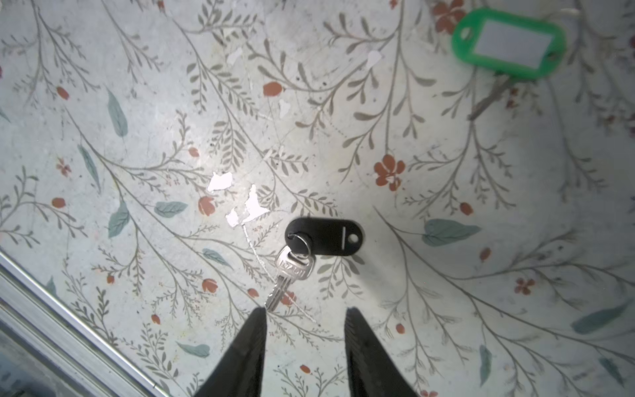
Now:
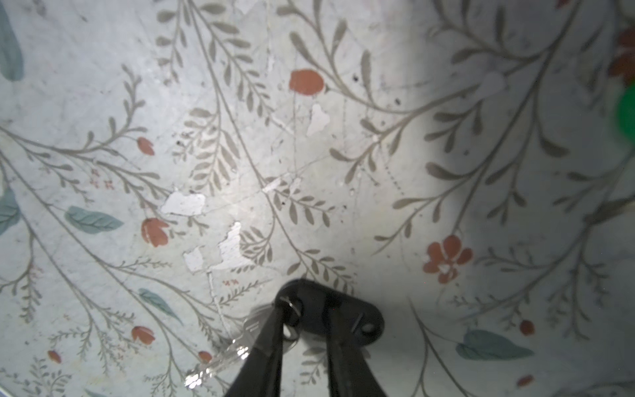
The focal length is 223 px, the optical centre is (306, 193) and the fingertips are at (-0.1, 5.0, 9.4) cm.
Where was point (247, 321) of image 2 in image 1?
[275, 255]
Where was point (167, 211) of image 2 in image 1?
[211, 189]
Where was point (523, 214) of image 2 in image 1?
[426, 127]
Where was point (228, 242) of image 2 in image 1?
[250, 200]
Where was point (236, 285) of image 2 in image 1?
[262, 229]
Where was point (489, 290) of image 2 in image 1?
[427, 186]
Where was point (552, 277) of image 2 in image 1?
[465, 165]
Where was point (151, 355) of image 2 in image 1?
[217, 301]
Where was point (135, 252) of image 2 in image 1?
[196, 223]
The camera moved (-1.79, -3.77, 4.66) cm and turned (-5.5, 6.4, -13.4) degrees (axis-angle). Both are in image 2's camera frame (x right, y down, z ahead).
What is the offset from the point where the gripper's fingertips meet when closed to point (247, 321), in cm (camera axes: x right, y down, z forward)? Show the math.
Match in image 1: (275, 255)
Lens distortion: small
Corrected for the turn = (275, 255) rotated by (5.5, -6.4, 13.4) degrees = (239, 222)
Shift in y = 222 − 321 = -99 px
Pixels from centre = 222 − 193 = 29 px
Depth = (focal length × move down − pixels from centre × move ahead) ÷ shift = (223 × (-3.77) − 29 × 4.66) ÷ (-99) = (-840.71 − 135.14) ÷ (-99) = -975.85 ÷ (-99) = 9.9 cm
Right of the camera ≈ -2.6 cm
Down from the camera ≈ 5.3 cm
Offset = (right, down, depth) − fingertips = (-2.6, 5.3, 9.9) − (-0.1, 5.0, 9.4) = (-2.5, 0.3, 0.5) cm
Would the fingertips close on that exact spot? maybe
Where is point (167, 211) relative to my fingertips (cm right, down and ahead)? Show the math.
Match in image 1: (211, 189)
Lens distortion: small
Corrected for the turn = (211, 189) rotated by (5.5, -6.4, 13.4) degrees = (185, 140)
Shift in y = 140 − 211 = -71 px
Pixels from centre = 140 − 193 = -53 px
Depth = (focal length × move down − pixels from centre × move ahead) ÷ shift = (223 × (-3.77) − (-53) × 4.66) ÷ (-71) = (-840.71 − (-246.98)) ÷ (-71) = -593.73 ÷ (-71) = 8.4 cm
Right of the camera = (x − centre x) × depth ÷ focal length = (167 − 306) × 8.4 ÷ 223 = -5.2 cm
Down from the camera = (y − centre y) × depth ÷ focal length = (211 − 193) × 8.4 ÷ 223 = 0.7 cm
Offset = (right, down, depth) − fingertips = (-5.2, 0.7, 8.4) − (-0.1, 5.0, 9.4) = (-5.1, -4.3, -1.0) cm
Would the fingertips close on that exact spot? no
